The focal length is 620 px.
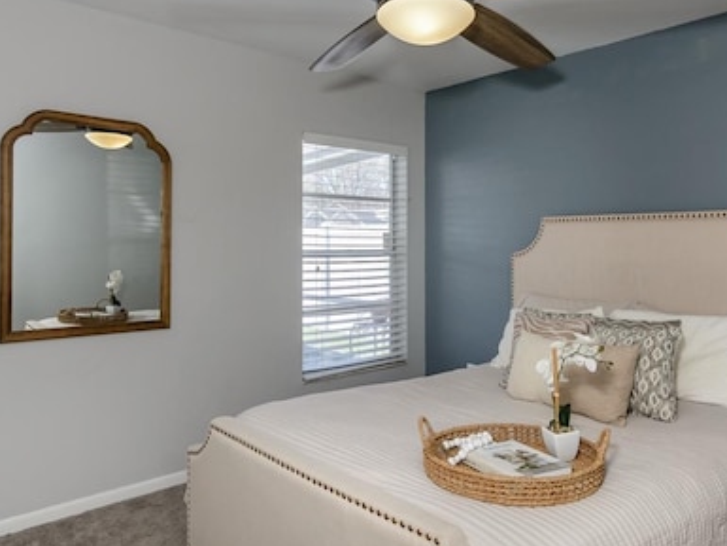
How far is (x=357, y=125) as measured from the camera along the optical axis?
4226 mm

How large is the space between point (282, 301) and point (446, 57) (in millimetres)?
1819

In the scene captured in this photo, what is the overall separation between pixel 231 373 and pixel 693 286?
2584 mm

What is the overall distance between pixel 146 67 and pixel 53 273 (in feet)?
3.83

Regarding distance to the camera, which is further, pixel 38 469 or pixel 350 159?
pixel 350 159

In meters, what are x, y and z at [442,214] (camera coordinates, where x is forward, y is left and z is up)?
(4.55, -0.59, 0.44)

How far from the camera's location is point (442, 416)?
2.49 m

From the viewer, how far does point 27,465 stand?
301 centimetres

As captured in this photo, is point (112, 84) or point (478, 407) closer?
point (478, 407)

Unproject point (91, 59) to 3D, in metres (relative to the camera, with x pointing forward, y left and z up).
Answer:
(3.12, 1.35, 1.07)

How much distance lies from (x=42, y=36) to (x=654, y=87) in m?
3.14

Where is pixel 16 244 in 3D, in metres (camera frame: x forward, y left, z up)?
(2.92, 1.59, 0.13)

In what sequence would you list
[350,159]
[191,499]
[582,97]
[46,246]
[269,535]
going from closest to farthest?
[269,535], [191,499], [46,246], [582,97], [350,159]

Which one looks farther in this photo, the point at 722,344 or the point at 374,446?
the point at 722,344

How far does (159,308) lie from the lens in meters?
3.38

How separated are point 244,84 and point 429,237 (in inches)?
69.8

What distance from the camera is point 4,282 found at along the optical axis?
2889 millimetres

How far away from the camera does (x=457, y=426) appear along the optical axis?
233 cm

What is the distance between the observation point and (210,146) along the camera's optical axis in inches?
140

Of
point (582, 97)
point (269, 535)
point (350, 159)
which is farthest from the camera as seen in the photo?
point (350, 159)

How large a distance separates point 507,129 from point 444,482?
9.45 feet

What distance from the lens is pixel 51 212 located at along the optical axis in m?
3.04

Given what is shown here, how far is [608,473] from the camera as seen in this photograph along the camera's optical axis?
6.06ft
